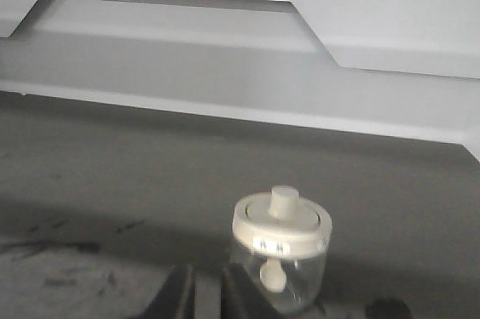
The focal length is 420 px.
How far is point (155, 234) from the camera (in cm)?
47.3
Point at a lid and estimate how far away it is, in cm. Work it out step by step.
Position in the image: (280, 225)
Edge pixels: (233, 222), (331, 222)
Size in the image = 331 - 233 = 98 px
Physical size ≈ 8.3 cm
Depth = focal length * physical size / size in the image = 420 * 8.3 / 98 = 35.6 cm
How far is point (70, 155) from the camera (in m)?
0.678
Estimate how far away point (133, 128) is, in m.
0.820
